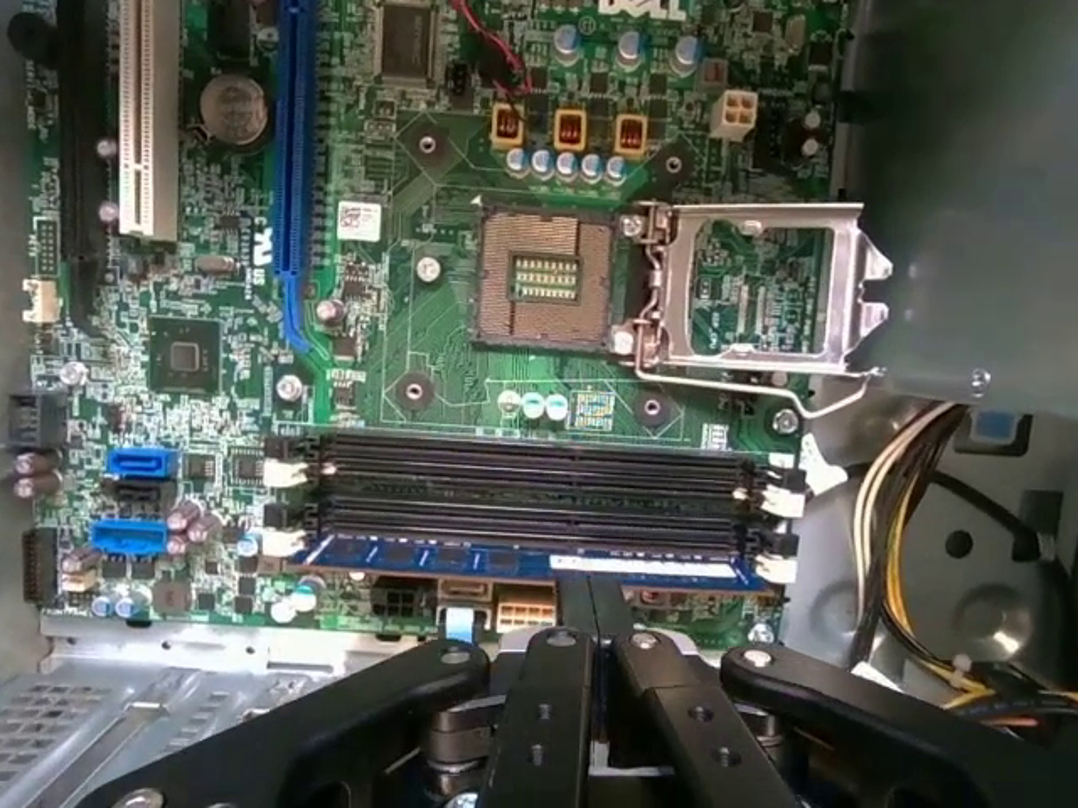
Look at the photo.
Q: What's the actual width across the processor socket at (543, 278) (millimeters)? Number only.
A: 40
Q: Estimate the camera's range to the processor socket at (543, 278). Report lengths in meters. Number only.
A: 0.204
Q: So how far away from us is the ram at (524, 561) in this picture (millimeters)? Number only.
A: 192
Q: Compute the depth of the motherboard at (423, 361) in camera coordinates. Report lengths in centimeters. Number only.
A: 20.7
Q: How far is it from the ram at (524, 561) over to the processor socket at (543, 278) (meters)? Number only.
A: 0.085
